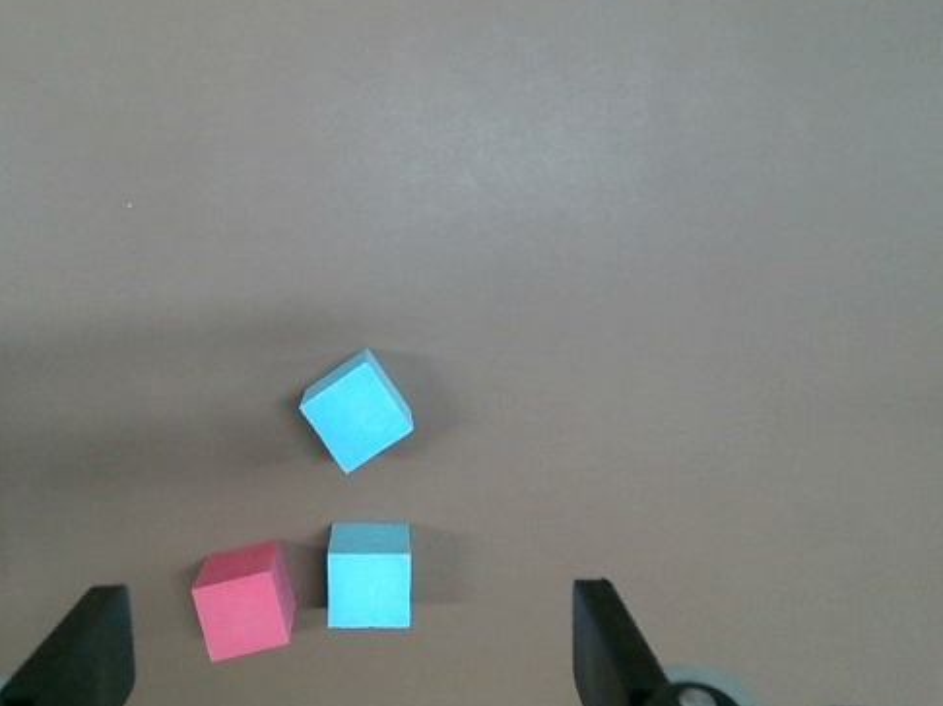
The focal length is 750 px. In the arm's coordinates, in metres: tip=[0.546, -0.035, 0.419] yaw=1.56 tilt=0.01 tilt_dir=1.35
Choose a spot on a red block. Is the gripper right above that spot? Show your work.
Red block: pixel (241, 592)
Spot straight below the gripper: (377, 331)
Offset right in the image: about -0.102 m
Offset up in the image: about -0.184 m
Image right, in the arm's axes = (cos(yaw), sin(yaw)) = (cos(1.56), sin(1.56)) = (0.011, 1.000)
Image up, in the arm's axes = (-sin(yaw), cos(yaw)) = (-1.000, 0.011)
Move = offset right * image right + offset up * image up = -0.102 * (0.011, 1.000) + (-0.184) * (-1.000, 0.011) = (0.183, -0.104) m
New position = tip + move = (0.546, -0.035) + (0.183, -0.104) = (0.729, -0.139) m
Distance to move = sqrt(0.183^2 + (-0.104)^2) = 0.210 m
Lined up (within 0.02 m)? 0.210 >= 0.02, so no
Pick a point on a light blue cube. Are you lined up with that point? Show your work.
Light blue cube: pixel (354, 408)
Spot straight below the gripper: (377, 331)
Offset right in the image: about -0.016 m
Offset up in the image: about -0.047 m
Image right, in the arm's axes = (cos(yaw), sin(yaw)) = (cos(1.56), sin(1.56)) = (0.011, 1.000)
Image up, in the arm's axes = (-sin(yaw), cos(yaw)) = (-1.000, 0.011)
Move = offset right * image right + offset up * image up = -0.016 * (0.011, 1.000) + (-0.047) * (-1.000, 0.011) = (0.047, -0.017) m
New position = tip + move = (0.546, -0.035) + (0.047, -0.017) = (0.593, -0.052) m
Distance to move = sqrt(0.047^2 + (-0.017)^2) = 0.050 m
Lined up (within 0.02 m)? 0.050 >= 0.02, so no
